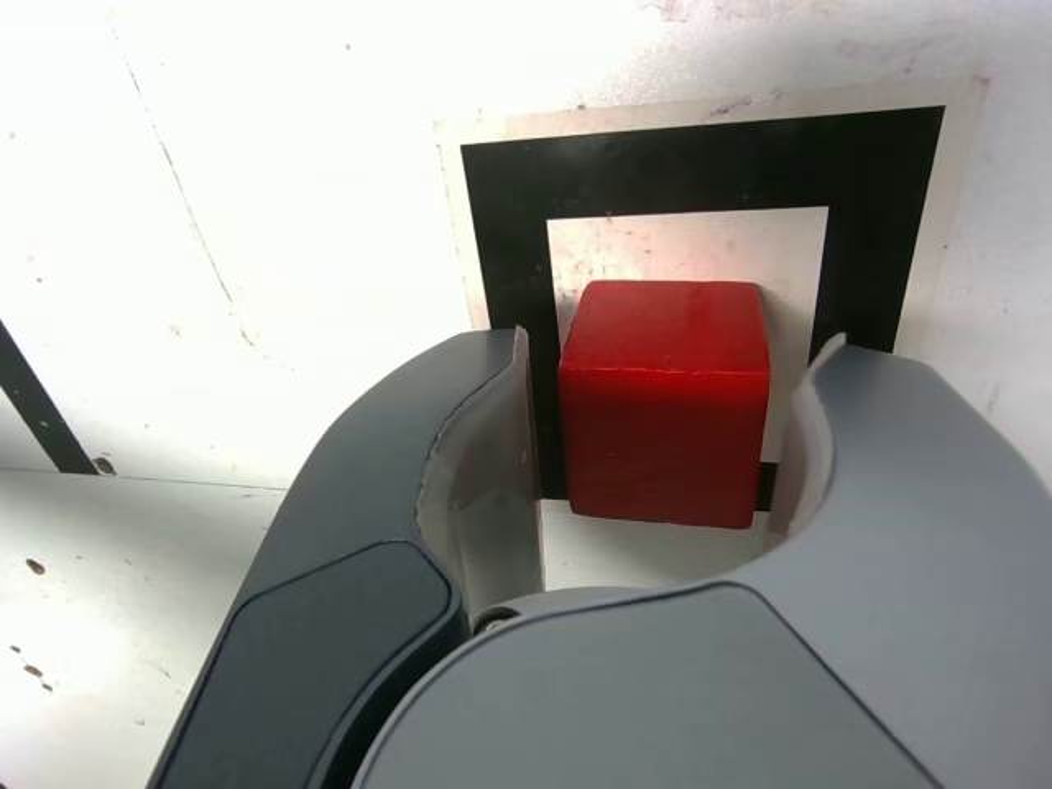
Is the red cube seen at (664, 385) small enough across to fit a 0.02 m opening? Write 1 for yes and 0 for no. 0
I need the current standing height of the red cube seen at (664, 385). 0.046 m
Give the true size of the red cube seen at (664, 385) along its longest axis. 0.055 m
